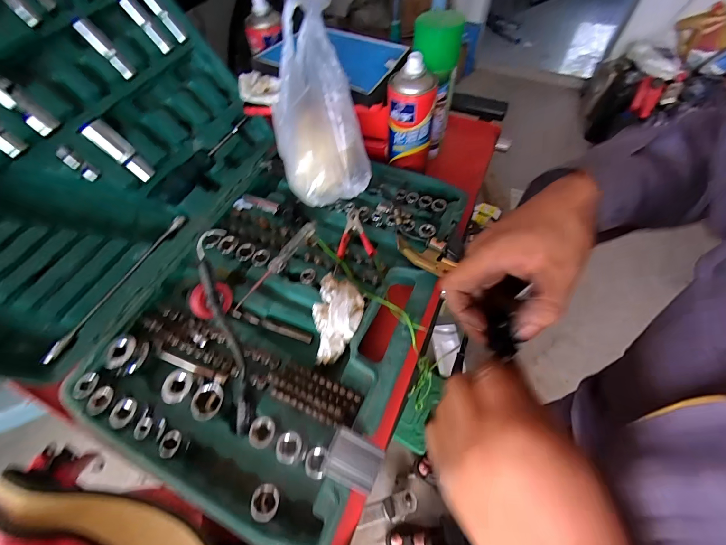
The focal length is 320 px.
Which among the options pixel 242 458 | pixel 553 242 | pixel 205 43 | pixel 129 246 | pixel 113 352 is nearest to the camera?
pixel 553 242

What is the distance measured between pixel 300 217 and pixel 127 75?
271mm

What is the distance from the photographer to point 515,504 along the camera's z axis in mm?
161

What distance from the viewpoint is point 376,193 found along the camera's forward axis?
474 millimetres

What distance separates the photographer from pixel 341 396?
323mm

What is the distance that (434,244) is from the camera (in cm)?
39.9

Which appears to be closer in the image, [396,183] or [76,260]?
[76,260]

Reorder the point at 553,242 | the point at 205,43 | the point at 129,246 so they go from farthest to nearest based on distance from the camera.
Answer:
the point at 205,43, the point at 129,246, the point at 553,242

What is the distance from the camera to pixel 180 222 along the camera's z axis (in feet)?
1.434

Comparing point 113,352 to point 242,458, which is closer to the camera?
point 242,458

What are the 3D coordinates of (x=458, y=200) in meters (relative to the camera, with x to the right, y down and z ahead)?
(0.136, -0.102, 0.457)

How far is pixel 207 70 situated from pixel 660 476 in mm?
634

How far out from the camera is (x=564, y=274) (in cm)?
22.3

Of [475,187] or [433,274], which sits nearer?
[433,274]

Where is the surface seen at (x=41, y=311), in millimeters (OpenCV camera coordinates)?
(-349, 42, 348)

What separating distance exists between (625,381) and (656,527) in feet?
0.354

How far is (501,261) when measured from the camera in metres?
0.232

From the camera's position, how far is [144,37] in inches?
16.46

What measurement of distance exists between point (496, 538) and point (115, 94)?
1.866ft

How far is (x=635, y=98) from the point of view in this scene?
1.881 m

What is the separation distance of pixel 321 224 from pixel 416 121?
18.8 cm

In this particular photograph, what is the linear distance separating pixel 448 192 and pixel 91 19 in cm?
49.0

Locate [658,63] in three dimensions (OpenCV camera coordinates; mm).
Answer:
(1728, -1221, 1874)
